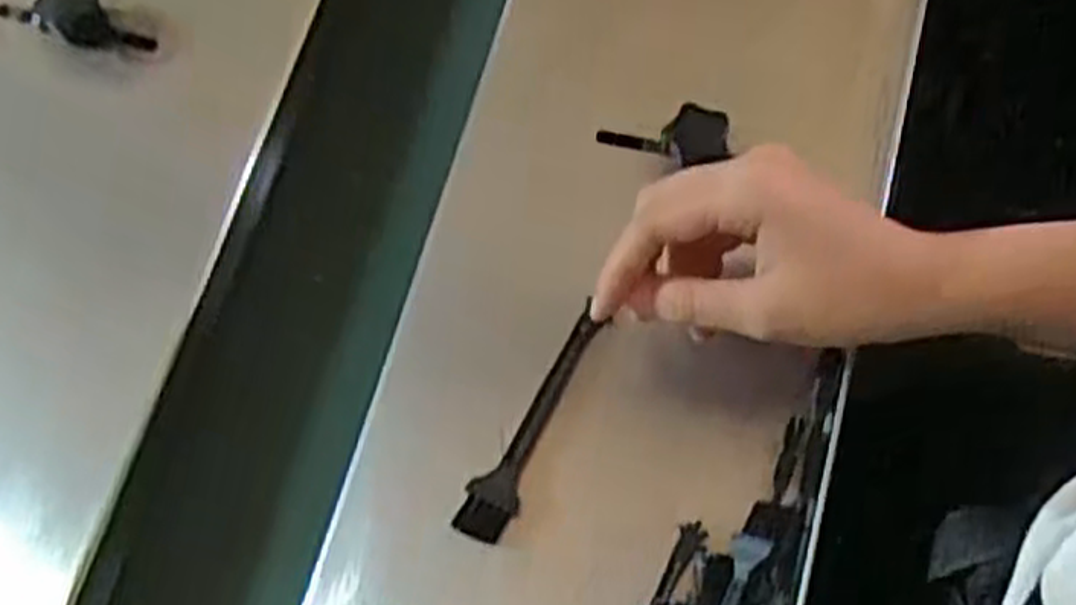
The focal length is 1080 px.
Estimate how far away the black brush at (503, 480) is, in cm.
41.3
